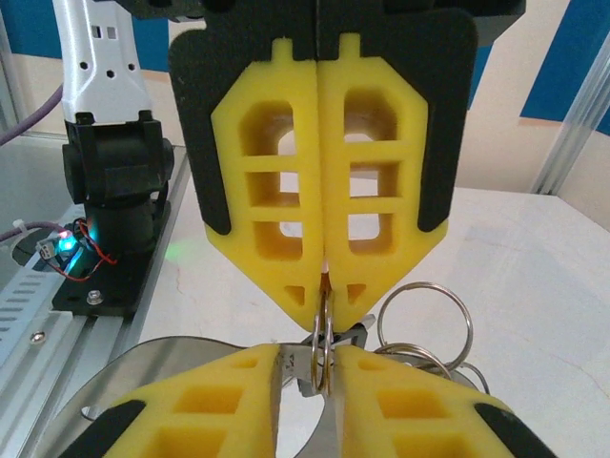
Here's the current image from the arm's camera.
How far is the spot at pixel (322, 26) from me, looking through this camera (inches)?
2.5 in

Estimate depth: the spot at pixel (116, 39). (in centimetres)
29.2 cm

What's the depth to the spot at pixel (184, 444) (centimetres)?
6.0 cm

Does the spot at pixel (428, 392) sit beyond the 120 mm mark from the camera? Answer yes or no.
no

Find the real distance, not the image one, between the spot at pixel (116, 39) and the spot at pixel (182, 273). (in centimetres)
21.9 cm

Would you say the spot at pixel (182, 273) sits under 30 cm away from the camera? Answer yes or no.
no

